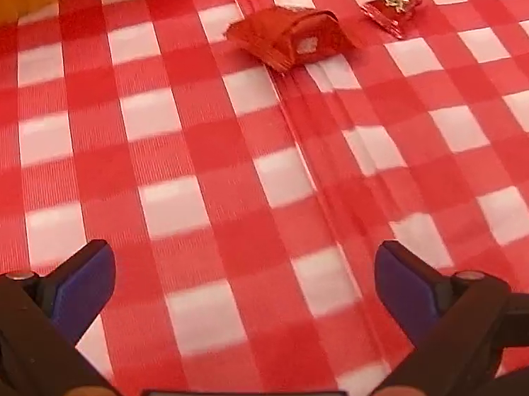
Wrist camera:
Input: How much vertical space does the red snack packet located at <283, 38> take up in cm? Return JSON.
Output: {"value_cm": 3.0}
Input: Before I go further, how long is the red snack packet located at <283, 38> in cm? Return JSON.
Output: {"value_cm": 5.4}
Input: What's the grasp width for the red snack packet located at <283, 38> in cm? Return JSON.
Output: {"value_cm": 3.3}
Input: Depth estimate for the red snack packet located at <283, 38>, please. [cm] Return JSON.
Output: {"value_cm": 27.2}
